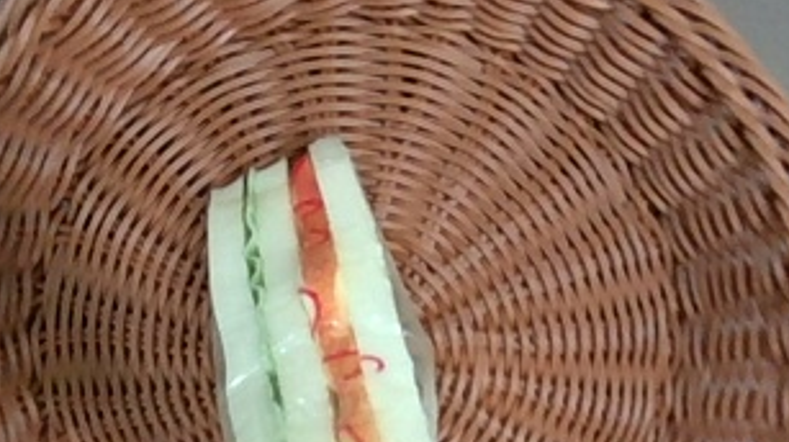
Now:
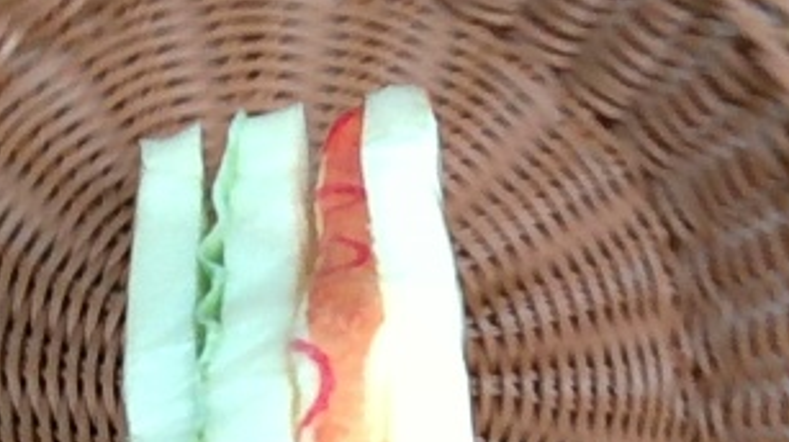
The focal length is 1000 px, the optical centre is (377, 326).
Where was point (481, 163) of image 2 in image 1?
[555, 220]
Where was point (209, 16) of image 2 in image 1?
[382, 54]
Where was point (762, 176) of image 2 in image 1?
[758, 289]
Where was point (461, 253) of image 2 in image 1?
[522, 282]
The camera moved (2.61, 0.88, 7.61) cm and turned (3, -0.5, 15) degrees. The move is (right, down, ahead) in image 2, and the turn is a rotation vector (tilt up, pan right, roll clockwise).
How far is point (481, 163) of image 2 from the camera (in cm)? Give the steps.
Same point in image 1: (555, 220)
Lens distortion: small
Corrected for the turn = (555, 220) rotated by (-3, 0.5, -15) degrees = (536, 229)
Disparity in y = 229 - 163 = 66 px
Pixels from centre = 229 - 326 = -97 px
Depth = (focal length * move down - pixels from centre * move ahead) / disparity = (1000 * 0.88 - (-97) * 7.61) / 66 = (880 - (-738.17)) / 66 = 1618.17 / 66 = 24.5 cm
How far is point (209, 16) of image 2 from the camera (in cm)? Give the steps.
Same point in image 1: (382, 54)
Lens distortion: small
Corrected for the turn = (382, 54) rotated by (-3, 0.5, -15) degrees = (328, 116)
Disparity in x = 328 - 209 = 119 px
Pixels from centre = 328 - 377 = -49 px
Depth = (focal length * move right - pixels from centre * move ahead) / disparity = (1000 * 2.61 - (-49) * 7.61) / 119 = (2610 - (-372.89)) / 119 = 2982.89 / 119 = 25.1 cm
